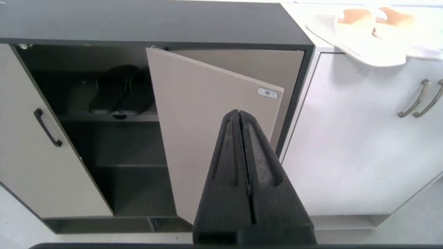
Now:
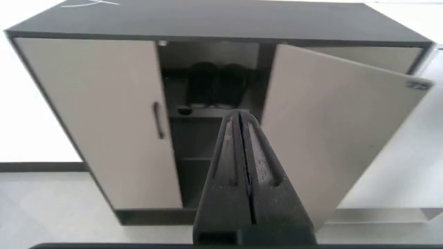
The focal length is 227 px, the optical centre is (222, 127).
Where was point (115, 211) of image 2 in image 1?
[43, 220]
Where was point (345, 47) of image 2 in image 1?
[218, 50]
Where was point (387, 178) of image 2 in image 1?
[322, 189]
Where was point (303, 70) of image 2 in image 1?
[172, 75]
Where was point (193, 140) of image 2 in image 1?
[122, 146]
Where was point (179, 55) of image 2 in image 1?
[101, 59]
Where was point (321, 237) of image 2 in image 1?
hidden
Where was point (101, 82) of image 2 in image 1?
out of view
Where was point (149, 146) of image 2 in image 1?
[50, 153]
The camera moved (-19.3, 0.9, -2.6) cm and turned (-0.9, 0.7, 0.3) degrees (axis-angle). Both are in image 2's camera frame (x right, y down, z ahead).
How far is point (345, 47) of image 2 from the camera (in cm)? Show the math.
Match in image 1: (218, 50)
Lens distortion: small
Without the rotation = (218, 50) rotated by (0.9, -0.7, -0.3) degrees = (215, 46)
Parallax in x = 215 - 345 = -130 px
Pixels from centre = 215 - 222 = -7 px
Depth = (focal length * move right - pixels from centre * move ahead) / parallax = (227 * (-19.3) - (-7) * (-2.6)) / (-130) = (-4381.1 - 18.2) / (-130) = -4399.3 / (-130) = 33.8 cm
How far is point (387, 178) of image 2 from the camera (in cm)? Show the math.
Match in image 1: (322, 189)
Lens distortion: small
Without the rotation = (322, 189) rotated by (0.9, -0.7, -0.3) degrees = (319, 184)
Parallax in x = 319 - 387 = -68 px
Pixels from centre = 319 - 222 = 97 px
Depth = (focal length * move right - pixels from centre * move ahead) / parallax = (227 * (-19.3) - 97 * (-2.6)) / (-68) = (-4381.1 - (-252.2)) / (-68) = -4128.9 / (-68) = 60.7 cm
